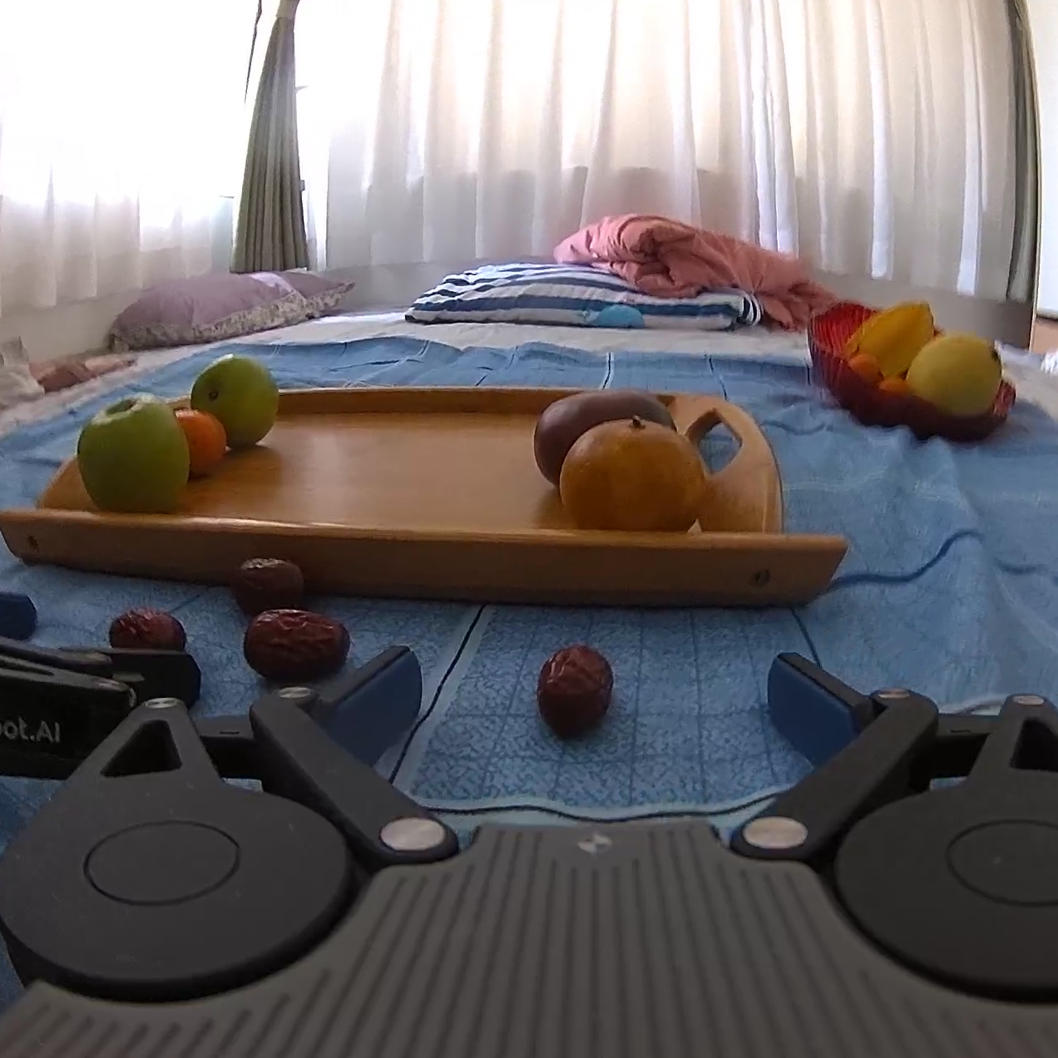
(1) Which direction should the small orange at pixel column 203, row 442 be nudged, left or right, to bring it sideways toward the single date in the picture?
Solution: Right.
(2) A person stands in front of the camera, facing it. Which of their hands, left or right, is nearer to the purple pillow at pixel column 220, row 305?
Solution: Right.
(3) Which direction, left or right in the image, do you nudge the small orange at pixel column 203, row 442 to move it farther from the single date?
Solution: Left.
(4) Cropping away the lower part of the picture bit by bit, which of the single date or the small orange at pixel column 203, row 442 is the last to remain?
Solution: The small orange.
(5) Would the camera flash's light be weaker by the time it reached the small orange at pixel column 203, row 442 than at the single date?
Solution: Yes.
